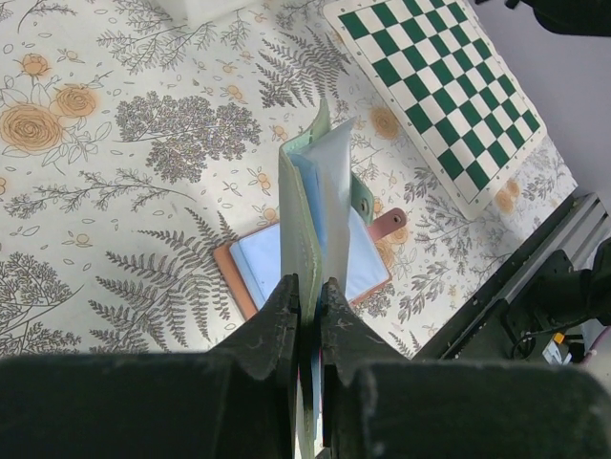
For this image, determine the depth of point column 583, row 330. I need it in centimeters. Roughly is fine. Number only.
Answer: 58
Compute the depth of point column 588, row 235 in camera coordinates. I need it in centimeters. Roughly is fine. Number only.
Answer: 67
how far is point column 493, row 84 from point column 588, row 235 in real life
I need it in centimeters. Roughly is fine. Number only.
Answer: 30
